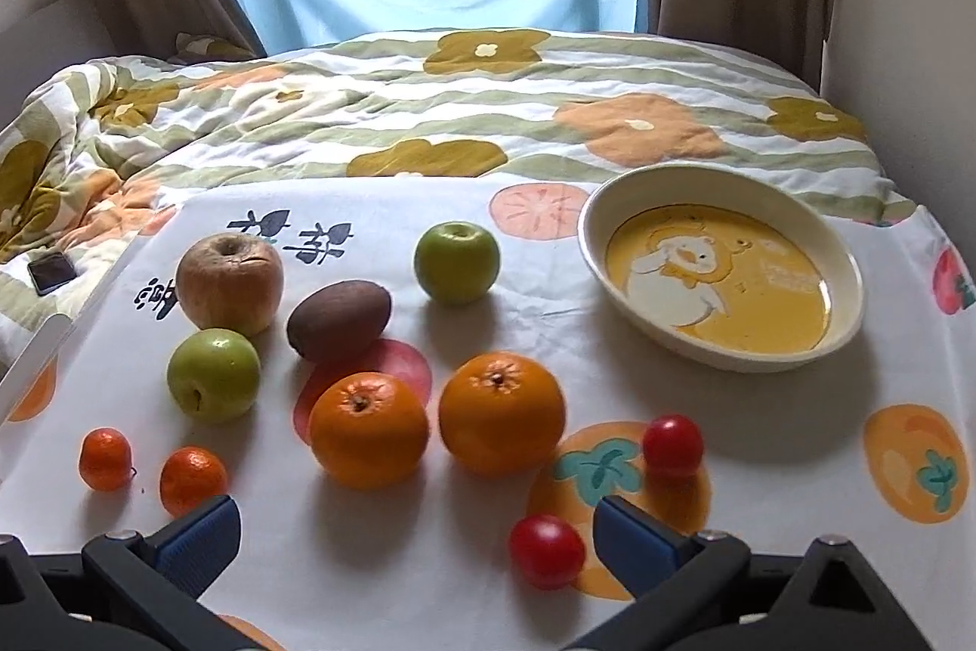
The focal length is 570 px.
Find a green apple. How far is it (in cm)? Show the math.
Location: (454, 255)
Endpoints: (414, 263), (499, 263)
Size in the image = 499 - 414 = 85 px
True size ≈ 5.2 cm
Distance from the camera = focal length · true size / size in the image = 570 · 5.2 / 85 = 34.9 cm
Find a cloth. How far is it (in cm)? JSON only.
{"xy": [882, 443], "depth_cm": 24.1}
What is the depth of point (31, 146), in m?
0.880
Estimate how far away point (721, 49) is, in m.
1.070
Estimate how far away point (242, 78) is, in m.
1.153
